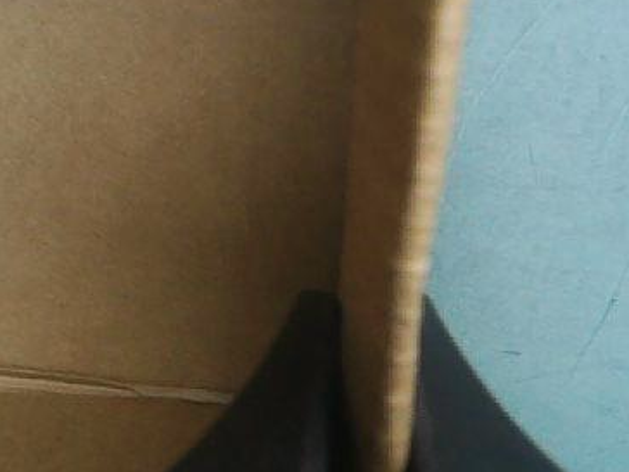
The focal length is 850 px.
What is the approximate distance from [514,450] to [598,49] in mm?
230

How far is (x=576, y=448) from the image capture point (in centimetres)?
29.4

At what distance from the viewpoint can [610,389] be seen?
0.292 m

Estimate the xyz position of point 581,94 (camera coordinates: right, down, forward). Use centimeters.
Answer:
(9.1, -4.8, 28.4)

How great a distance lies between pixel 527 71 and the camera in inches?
11.15

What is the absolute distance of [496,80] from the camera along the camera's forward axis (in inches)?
11.15

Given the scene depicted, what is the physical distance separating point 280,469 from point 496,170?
0.724 ft

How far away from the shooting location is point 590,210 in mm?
288

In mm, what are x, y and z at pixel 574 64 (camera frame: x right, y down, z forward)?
(89, -58, 283)

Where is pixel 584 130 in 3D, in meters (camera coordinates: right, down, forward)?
(0.092, -0.036, 0.285)

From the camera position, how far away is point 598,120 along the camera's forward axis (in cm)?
28.5

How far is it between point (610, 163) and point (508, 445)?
22.3cm

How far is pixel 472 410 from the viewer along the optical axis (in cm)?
9.0

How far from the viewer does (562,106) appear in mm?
284

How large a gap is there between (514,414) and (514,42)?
125mm

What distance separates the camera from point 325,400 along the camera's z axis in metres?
0.094
